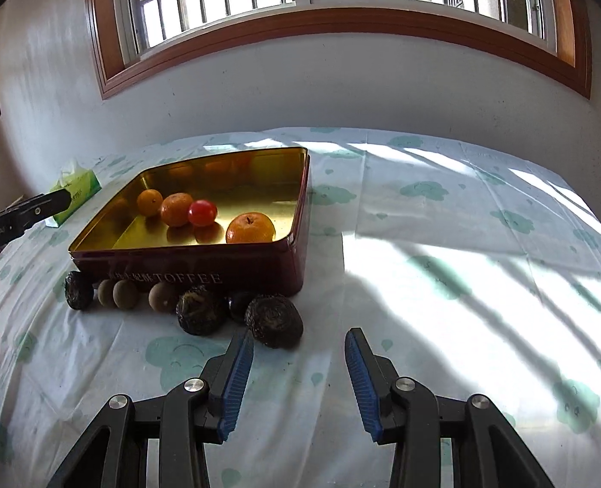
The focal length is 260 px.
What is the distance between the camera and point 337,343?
6.14 inches

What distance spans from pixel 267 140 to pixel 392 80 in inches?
12.66

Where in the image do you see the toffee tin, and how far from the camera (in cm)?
(197, 261), 17.2 cm

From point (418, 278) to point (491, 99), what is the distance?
561 millimetres

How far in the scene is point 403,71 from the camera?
469 mm

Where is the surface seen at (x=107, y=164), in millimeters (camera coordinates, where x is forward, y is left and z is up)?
(608, 572, 252)

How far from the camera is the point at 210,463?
0.100 meters

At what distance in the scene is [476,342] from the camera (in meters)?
0.140

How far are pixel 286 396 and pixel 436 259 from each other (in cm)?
16.1

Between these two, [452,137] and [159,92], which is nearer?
[452,137]

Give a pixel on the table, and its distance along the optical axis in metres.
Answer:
(450, 250), 0.210 metres

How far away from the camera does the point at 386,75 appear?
1.607 feet

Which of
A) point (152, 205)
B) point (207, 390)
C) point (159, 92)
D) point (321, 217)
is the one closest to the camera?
point (207, 390)

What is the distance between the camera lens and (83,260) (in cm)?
18.9

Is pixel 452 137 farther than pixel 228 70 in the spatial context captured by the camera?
No

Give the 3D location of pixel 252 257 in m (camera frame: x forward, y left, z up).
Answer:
(0.166, 0.031, -0.009)

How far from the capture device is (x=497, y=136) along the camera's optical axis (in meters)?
0.471

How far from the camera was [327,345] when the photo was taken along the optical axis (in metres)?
0.156

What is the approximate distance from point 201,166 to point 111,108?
0.827m
